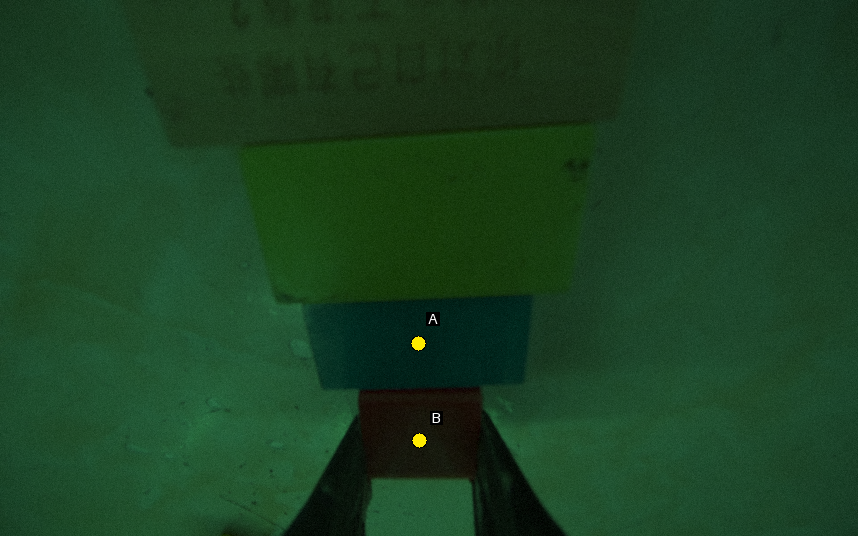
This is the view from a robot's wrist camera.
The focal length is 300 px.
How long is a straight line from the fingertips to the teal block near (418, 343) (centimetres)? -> 4.4 cm.
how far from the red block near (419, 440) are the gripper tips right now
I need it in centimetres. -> 2.0 cm.
